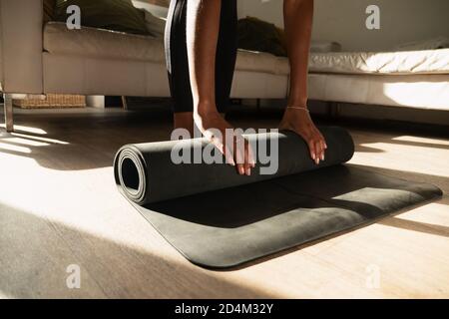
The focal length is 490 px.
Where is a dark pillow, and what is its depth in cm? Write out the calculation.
Location: (260, 36)
Endpoints: (238, 26), (285, 49)
Apparent size = √((285 - 238)² + (49 - 26)²) = 52 px
Physical size ≈ 29.7 cm
Distance from the camera = focal length · physical size / apparent size = 490 · 29.7 / 52 = 279.9 cm
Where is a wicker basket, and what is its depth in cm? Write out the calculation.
Location: (52, 102)
Endpoints: (14, 103), (85, 101)
Apparent size = √((85 - 14)² + (103 - 101)²) = 71 px
Physical size ≈ 43.2 cm
Distance from the camera = focal length · physical size / apparent size = 490 · 43.2 / 71 = 298.1 cm
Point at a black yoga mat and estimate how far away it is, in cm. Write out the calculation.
Location: (257, 198)
Endpoints: (129, 198), (440, 195)
Apparent size = √((440 - 129)² + (198 - 195)²) = 311 px
Physical size ≈ 66.0 cm
Distance from the camera = focal length · physical size / apparent size = 490 · 66.0 / 311 = 104.0 cm
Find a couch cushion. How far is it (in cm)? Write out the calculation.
Location: (138, 48)
Endpoints: (44, 36), (287, 66)
Apparent size = √((287 - 44)² + (66 - 36)²) = 245 px
Physical size ≈ 95.4 cm
Distance from the camera = focal length · physical size / apparent size = 490 · 95.4 / 245 = 190.8 cm
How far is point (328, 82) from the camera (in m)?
2.576
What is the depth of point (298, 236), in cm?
93.5
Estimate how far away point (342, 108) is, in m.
3.287
